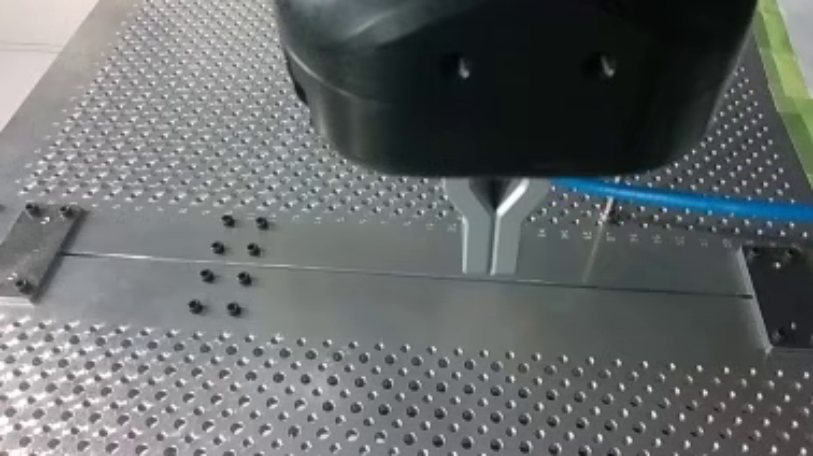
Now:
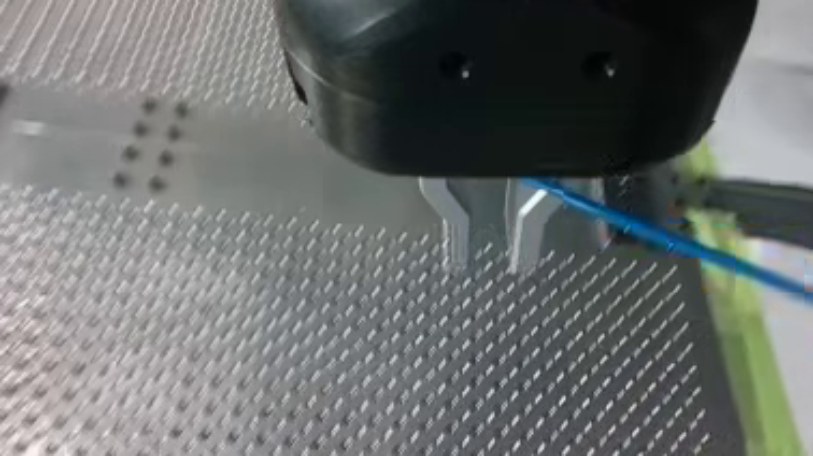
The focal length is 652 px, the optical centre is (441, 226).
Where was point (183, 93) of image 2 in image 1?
[263, 204]
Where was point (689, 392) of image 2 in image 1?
out of view
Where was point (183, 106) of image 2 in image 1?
[264, 218]
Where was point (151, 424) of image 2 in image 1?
out of view
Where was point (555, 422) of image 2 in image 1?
out of view
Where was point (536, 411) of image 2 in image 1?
out of view
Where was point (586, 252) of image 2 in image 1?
[747, 358]
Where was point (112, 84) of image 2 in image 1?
[191, 199]
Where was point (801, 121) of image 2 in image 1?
out of view
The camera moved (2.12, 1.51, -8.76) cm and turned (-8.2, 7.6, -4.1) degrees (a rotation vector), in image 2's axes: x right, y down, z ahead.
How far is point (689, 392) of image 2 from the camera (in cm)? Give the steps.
Same point in image 1: out of view, so can't triangulate
Estimated depth ≈ 55.7 cm
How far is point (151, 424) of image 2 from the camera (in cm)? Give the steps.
Same point in image 1: out of view, so can't triangulate
Estimated depth ≈ 47.3 cm
